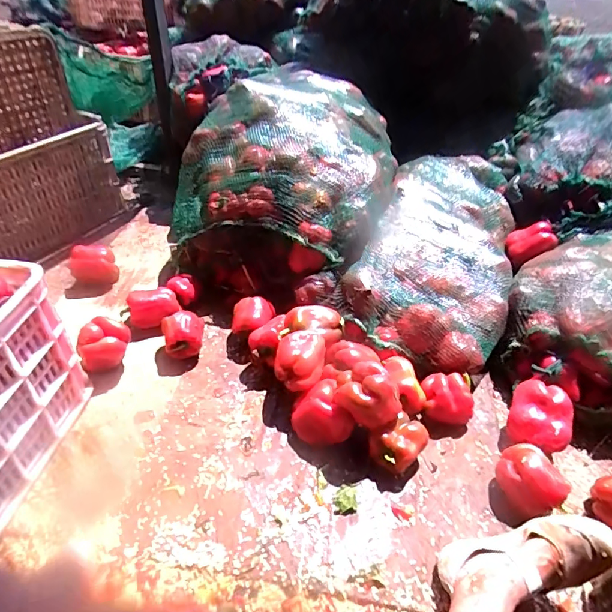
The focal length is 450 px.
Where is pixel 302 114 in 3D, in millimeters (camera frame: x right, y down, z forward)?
(-10, -479, 1120)

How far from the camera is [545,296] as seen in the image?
93.4 cm

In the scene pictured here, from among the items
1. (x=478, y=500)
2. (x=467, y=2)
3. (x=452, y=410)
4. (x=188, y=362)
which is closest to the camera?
(x=478, y=500)

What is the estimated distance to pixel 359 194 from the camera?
40.61 inches

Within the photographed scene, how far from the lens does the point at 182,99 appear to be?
141.2cm

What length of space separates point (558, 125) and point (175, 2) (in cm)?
132.4

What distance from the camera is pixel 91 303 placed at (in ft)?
3.734

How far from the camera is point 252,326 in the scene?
977mm

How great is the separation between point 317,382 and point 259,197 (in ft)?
1.450

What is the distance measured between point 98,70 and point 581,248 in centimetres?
140.3

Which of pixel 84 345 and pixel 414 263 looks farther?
pixel 414 263

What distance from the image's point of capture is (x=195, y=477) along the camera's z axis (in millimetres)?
782

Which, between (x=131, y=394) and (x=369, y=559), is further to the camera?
(x=131, y=394)

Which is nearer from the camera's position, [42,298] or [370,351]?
[42,298]

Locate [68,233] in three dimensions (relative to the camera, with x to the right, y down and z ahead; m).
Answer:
(-0.750, -0.228, 1.414)

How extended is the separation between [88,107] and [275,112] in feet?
2.787

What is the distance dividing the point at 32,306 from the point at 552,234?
1.131 metres

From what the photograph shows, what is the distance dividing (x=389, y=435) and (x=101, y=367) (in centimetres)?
58.9

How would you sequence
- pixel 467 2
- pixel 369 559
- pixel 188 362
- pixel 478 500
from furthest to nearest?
pixel 467 2 > pixel 188 362 > pixel 478 500 > pixel 369 559

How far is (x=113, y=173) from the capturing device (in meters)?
1.500

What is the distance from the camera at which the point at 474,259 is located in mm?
1046

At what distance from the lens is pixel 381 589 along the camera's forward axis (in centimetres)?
65.5

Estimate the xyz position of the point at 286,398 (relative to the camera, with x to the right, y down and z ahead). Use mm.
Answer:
(-40, 188, 912)
